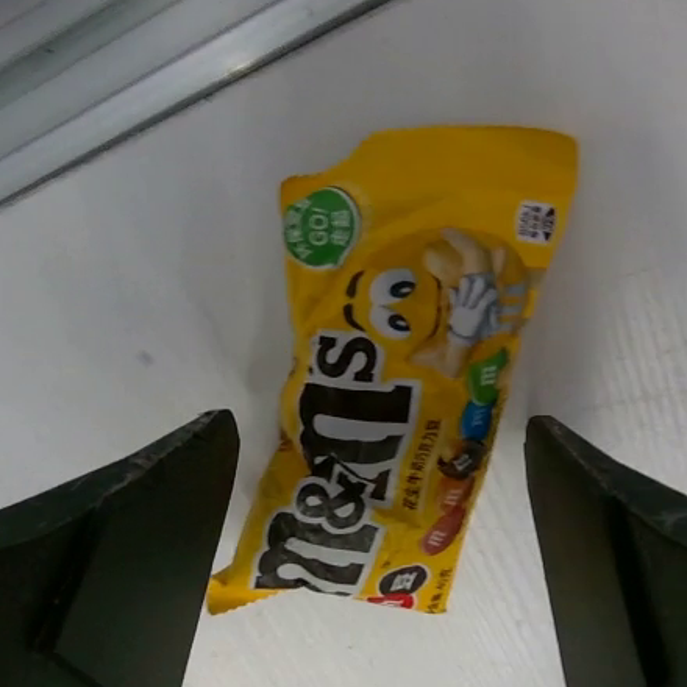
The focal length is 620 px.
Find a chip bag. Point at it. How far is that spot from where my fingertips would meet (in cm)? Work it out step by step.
Where the fingertips would meet: at (378, 428), depth ≈ 14.9 cm
Chip bag: at (420, 242), depth ≈ 11.9 cm
Ahead = object depth − fingertip depth = 11.9 − 14.9 = -3.0 cm
Right of the fingertips ≈ 0.9 cm
Down from the fingertips ≈ -3.9 cm
Total distance = √(ahead² + right² + down²) = √((-3.0)² + 0.9² + (-3.9)²) = 5.0 cm
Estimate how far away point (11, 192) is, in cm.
15.0
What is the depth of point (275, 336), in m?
0.153
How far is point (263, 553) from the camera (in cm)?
14.5
